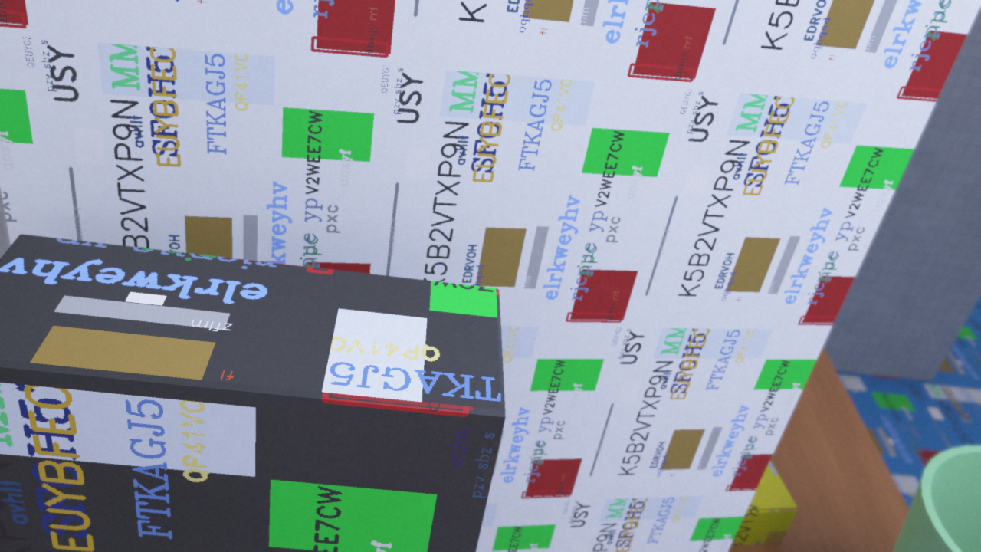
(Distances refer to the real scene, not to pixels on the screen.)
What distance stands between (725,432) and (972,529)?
0.146m

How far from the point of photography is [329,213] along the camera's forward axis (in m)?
0.186

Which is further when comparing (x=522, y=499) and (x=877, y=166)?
(x=522, y=499)

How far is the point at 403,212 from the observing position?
0.621 feet

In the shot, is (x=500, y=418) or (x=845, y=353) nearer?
(x=500, y=418)

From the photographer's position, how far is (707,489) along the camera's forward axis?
26.2 centimetres

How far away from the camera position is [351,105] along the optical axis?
17.3 centimetres

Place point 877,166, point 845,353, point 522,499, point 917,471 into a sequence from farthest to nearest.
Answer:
point 845,353, point 917,471, point 522,499, point 877,166

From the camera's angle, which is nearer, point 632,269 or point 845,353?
point 632,269

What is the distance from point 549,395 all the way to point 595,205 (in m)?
0.056

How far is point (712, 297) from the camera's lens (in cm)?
21.9

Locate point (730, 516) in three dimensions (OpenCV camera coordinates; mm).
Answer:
(73, 73, 272)

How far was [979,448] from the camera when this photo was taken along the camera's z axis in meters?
0.314

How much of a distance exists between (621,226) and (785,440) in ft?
0.930

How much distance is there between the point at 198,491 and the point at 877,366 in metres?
1.641

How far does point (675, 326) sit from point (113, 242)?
5.15 inches

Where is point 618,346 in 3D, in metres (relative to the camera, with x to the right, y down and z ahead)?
(0.032, 0.018, 0.223)

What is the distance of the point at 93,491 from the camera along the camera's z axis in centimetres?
15.2

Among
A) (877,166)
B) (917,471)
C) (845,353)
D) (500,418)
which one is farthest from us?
(845,353)

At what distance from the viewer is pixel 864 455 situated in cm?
44.2

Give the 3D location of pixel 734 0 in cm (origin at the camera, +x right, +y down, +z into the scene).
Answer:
(4.8, -5.4, 17.5)

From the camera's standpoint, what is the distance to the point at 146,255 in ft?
0.537

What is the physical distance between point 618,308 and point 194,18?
0.114 meters
